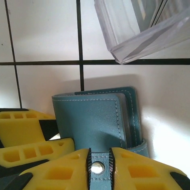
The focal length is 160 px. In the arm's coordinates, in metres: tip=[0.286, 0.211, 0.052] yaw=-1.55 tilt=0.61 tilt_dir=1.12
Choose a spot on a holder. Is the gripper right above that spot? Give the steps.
Holder: at (89, 120)
Going straight down, the gripper lands at: (117, 140)
Gap right in the picture ≈ -0.025 m
Gap up in the picture ≈ 0.011 m
Picture right, in the arm's axes = (cos(yaw), sin(yaw)) = (cos(-1.55), sin(-1.55)) = (0.021, -1.000)
Picture up, in the arm's axes = (-sin(yaw), cos(yaw)) = (1.000, 0.021)
Move = gap right * picture right + gap up * picture up = -0.025 * (0.021, -1.000) + 0.011 * (1.000, 0.021) = (0.010, 0.025) m
New position = tip + move = (0.286, 0.211) + (0.010, 0.025) = (0.296, 0.236) m
Distance to move = sqrt(0.010^2 + 0.025^2) = 0.027 m
Lined up (within 0.02 m)? 0.027 >= 0.02, so no
